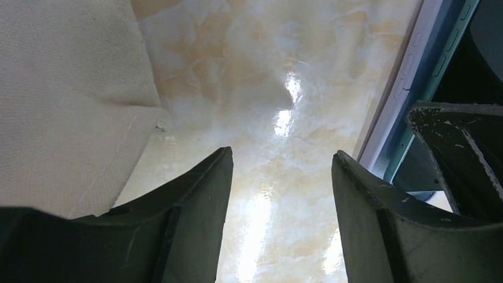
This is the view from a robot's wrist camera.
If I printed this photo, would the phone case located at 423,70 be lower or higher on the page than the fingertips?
Higher
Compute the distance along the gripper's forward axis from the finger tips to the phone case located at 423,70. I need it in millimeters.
48 millimeters
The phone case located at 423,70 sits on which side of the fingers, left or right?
Right
